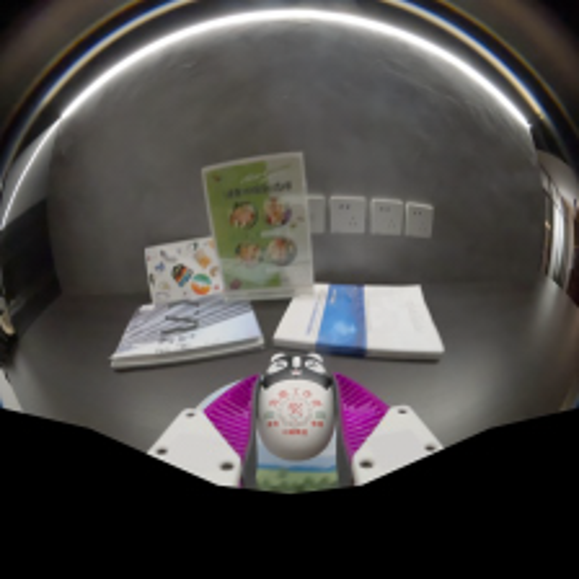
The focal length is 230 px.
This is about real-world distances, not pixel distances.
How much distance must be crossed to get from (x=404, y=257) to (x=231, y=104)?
0.604 metres

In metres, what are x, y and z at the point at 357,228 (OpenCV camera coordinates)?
(0.167, -0.148, 0.527)

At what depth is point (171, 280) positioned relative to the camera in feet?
1.734

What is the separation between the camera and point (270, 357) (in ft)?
1.192

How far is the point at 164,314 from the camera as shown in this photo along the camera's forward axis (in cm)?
46.9

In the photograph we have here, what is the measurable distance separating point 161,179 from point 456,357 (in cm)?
77.8

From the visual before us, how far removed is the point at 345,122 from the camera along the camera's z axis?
41.9 centimetres

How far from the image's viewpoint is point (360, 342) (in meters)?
0.352

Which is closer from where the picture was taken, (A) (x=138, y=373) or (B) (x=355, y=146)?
(A) (x=138, y=373)

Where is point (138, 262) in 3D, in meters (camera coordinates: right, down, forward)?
(-0.456, -0.080, 0.565)

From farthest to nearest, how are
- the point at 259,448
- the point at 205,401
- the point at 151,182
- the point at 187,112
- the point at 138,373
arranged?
the point at 151,182
the point at 187,112
the point at 138,373
the point at 205,401
the point at 259,448

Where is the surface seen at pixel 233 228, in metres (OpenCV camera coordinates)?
(-0.119, -0.128, 0.460)

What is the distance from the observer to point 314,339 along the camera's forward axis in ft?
1.193

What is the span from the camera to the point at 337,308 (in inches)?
17.52

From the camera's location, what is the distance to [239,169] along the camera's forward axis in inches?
15.93

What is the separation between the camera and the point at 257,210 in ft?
1.453

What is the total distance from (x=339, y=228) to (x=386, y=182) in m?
0.173

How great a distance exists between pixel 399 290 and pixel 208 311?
1.448 ft

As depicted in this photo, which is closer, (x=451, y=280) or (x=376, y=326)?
(x=376, y=326)

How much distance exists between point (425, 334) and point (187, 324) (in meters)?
0.464

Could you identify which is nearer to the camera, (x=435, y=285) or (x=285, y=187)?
(x=285, y=187)

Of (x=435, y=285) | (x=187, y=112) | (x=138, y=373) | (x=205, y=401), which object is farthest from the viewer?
(x=435, y=285)

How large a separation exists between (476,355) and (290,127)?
629mm
